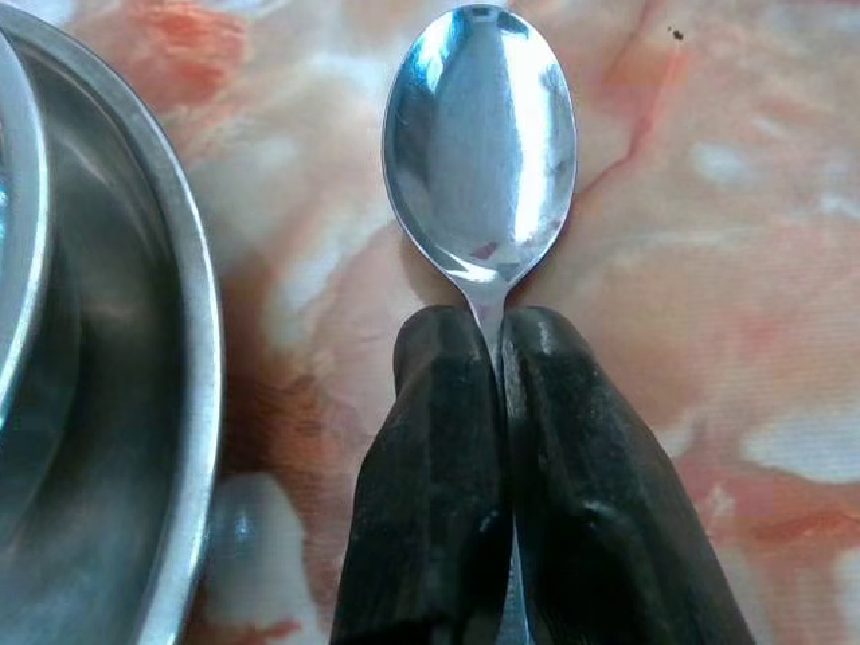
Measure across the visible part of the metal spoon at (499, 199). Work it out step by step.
True size ~ 4.0 cm
Edges: (391, 199), (570, 199)
Apparent size = 570 - 391 = 179 px
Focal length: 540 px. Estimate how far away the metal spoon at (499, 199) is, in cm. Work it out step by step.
Depth = focal length * true size / apparent size = 540 * 4.0 / 179 = 12.1 cm
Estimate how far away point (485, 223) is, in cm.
11.6
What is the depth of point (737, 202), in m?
0.122
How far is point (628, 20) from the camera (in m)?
0.142
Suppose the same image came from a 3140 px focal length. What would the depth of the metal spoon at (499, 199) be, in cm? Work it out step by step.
Depth = focal length * true size / apparent size = 3140 * 4.0 / 179 = 70.2 cm
